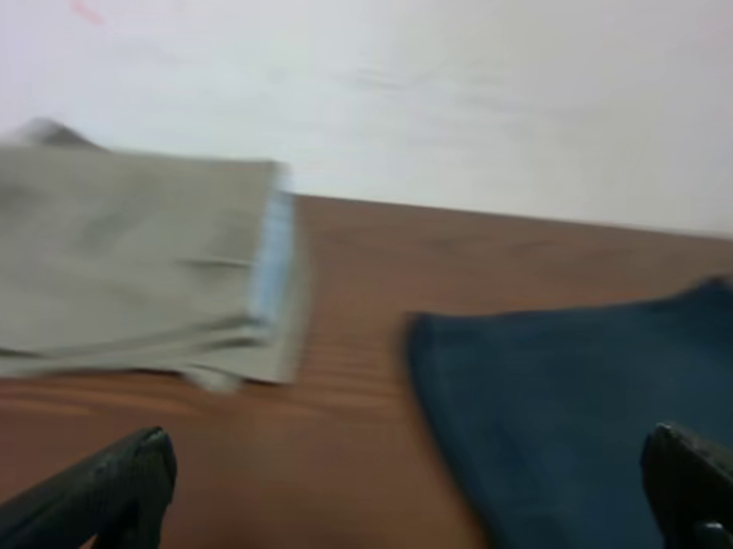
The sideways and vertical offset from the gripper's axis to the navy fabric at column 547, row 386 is 0.10 m to the right and 0.16 m down.
